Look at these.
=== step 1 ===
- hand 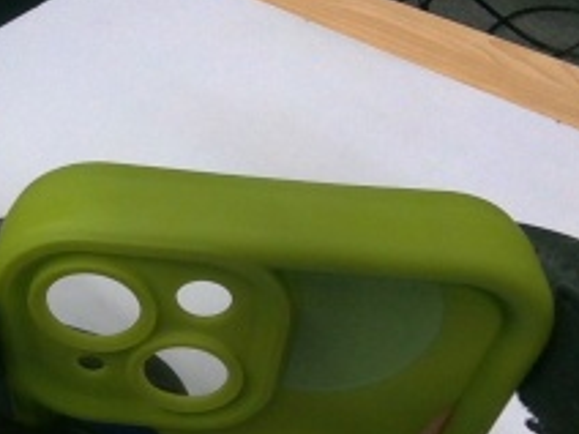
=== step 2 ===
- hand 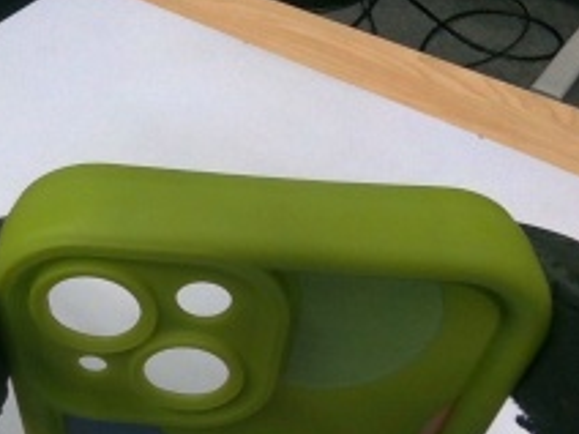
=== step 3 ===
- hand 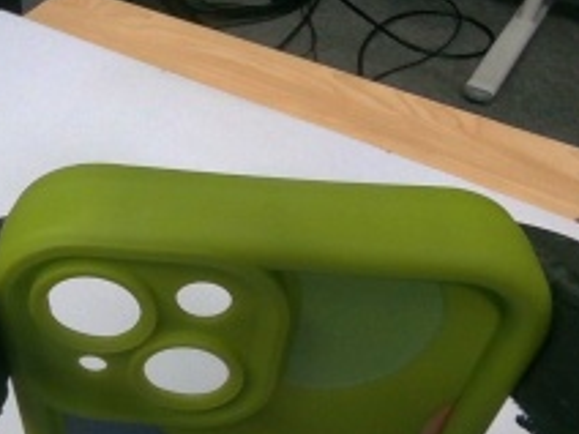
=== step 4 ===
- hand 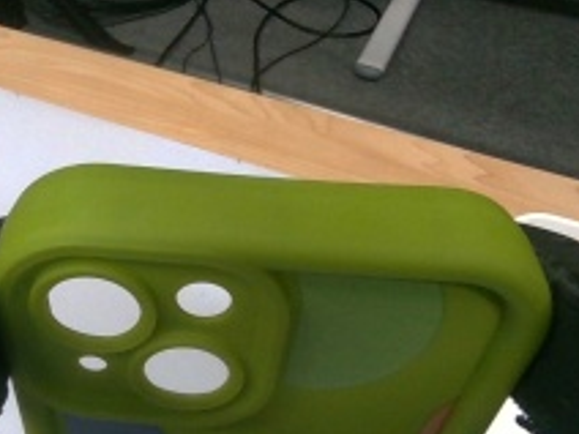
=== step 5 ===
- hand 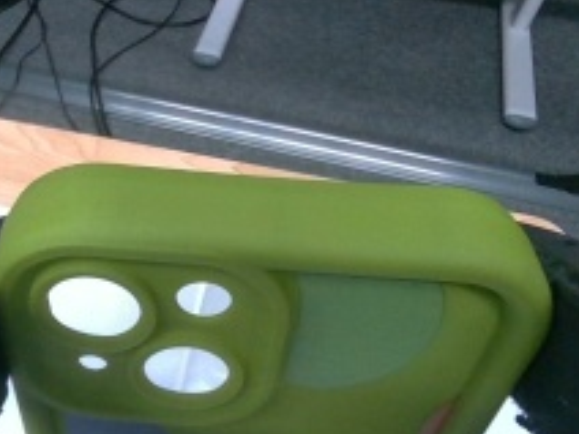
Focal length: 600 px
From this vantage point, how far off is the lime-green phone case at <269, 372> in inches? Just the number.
3.2
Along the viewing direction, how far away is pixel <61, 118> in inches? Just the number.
51.3
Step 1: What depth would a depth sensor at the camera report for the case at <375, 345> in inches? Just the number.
3.4
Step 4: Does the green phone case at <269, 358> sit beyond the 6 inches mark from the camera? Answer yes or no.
no
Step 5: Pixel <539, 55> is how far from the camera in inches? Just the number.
65.4
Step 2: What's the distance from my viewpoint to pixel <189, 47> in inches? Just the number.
19.1
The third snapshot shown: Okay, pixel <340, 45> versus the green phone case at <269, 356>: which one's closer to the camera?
green phone case at <269, 356>
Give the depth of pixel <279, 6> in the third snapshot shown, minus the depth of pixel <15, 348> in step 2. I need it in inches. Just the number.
64.2
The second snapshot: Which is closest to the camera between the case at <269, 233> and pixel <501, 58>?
case at <269, 233>
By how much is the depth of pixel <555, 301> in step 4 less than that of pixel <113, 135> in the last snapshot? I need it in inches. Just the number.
48.0
